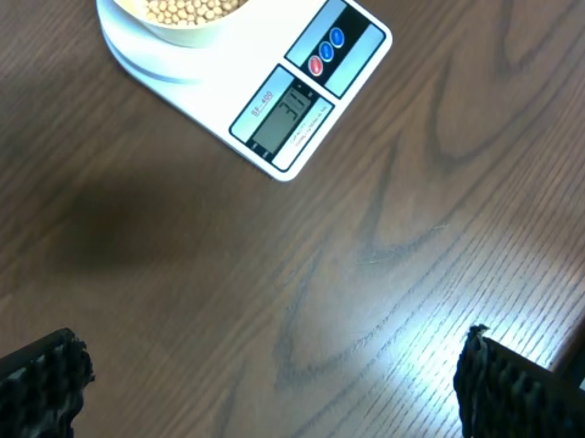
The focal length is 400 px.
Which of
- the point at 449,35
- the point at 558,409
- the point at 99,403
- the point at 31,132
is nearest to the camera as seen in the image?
the point at 558,409

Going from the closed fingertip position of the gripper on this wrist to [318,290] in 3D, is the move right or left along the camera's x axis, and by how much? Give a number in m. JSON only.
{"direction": "right", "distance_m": 0.025}

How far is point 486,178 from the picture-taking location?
0.324 m

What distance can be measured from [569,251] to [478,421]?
0.287 m

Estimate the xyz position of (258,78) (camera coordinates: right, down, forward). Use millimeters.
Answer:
(-26, -109, 305)

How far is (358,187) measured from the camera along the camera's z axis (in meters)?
0.319

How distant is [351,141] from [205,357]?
0.674 ft

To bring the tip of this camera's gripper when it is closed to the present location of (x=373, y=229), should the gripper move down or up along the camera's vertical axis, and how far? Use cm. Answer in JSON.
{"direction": "up", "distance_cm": 2.6}

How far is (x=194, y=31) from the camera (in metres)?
0.245

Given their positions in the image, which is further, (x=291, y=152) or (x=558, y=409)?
(x=291, y=152)

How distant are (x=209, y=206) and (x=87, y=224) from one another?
0.325 feet

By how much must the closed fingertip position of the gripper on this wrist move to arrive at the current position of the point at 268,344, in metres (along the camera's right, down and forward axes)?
(-0.013, 0.063, 0.208)

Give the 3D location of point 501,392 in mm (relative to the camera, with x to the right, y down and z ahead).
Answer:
(44, 36, 84)

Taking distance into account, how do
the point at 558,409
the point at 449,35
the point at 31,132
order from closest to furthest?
the point at 558,409 < the point at 31,132 < the point at 449,35

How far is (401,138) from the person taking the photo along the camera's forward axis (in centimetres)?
32.5

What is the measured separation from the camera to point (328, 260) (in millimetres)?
312

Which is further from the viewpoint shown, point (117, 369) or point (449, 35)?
point (449, 35)

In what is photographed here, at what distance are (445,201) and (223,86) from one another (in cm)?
19.6

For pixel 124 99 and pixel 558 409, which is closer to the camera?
pixel 558 409

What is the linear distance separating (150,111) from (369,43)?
0.609 feet

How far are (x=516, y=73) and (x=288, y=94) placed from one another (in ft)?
0.632

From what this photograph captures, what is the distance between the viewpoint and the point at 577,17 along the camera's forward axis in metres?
0.342

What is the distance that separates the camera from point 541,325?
312mm

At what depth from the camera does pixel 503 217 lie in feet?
1.052

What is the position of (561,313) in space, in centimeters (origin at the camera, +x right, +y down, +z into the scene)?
(20.8, 7.3, 31.4)

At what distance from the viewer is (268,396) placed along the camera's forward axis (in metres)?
0.299

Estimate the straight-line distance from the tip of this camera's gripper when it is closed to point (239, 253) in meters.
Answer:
0.219
